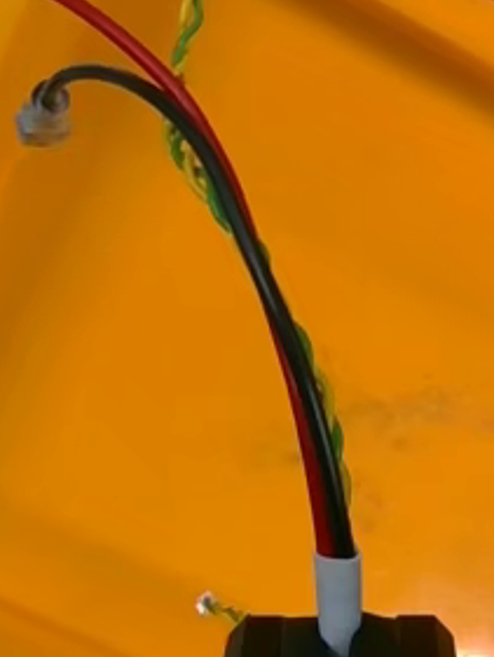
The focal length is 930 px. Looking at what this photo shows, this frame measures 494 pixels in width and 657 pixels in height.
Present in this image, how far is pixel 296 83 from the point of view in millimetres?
309

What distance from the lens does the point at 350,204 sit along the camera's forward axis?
1.057 ft

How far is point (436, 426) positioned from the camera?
1.146ft

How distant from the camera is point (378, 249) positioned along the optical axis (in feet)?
1.073

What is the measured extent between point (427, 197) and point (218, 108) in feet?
0.259

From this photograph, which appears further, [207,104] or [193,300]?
[193,300]

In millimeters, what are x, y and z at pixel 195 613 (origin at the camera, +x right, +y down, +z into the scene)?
(-19, 110, 385)

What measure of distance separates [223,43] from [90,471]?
168 millimetres

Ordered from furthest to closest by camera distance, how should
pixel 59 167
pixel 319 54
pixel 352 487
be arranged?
pixel 352 487
pixel 59 167
pixel 319 54

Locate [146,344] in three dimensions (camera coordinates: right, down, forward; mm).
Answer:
(-36, 5, 347)

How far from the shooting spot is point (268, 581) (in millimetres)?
378

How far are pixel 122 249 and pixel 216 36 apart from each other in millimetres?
83

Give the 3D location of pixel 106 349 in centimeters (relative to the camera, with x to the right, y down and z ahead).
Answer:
(-5.1, 0.7, 34.9)

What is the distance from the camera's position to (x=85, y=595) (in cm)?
38.6

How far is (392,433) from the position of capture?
1.154 feet

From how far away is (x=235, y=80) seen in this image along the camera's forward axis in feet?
1.018

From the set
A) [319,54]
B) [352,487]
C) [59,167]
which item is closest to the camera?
[319,54]

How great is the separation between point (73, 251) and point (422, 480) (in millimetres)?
155

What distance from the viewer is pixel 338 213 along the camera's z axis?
1.062 feet

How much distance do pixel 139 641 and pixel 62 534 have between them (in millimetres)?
55

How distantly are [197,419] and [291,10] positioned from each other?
154 mm

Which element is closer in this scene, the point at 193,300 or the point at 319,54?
the point at 319,54
